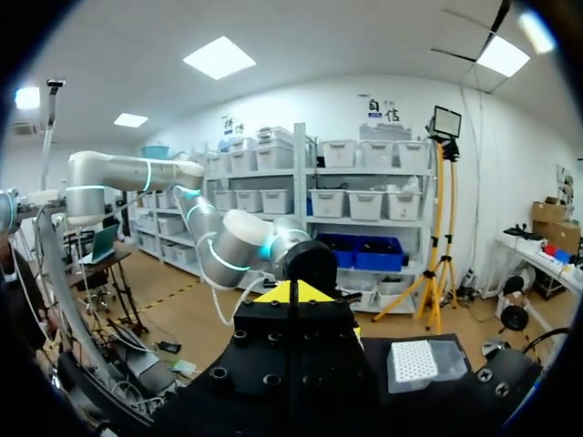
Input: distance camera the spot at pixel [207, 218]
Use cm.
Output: Roughly 46.6cm from the viewpoint.
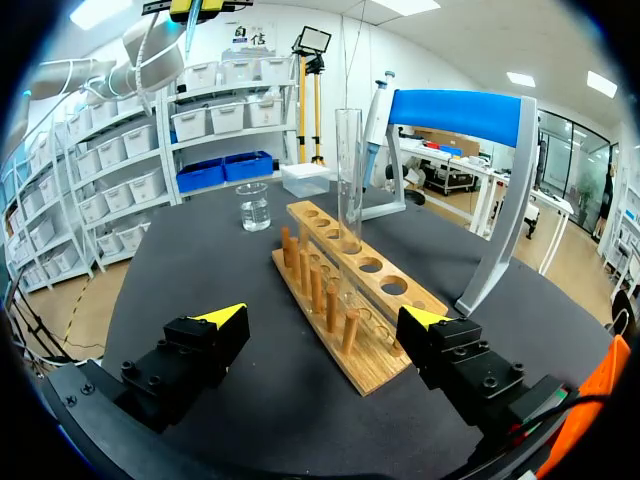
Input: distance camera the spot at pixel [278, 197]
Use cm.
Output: Roughly 57.6cm from the viewpoint.
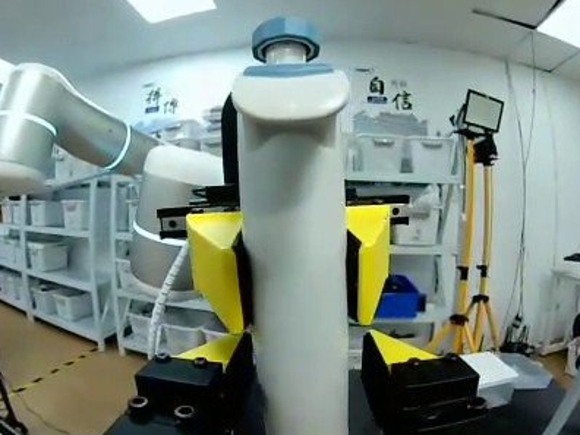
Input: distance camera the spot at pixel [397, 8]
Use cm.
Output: Roughly 176.6cm from the viewpoint.
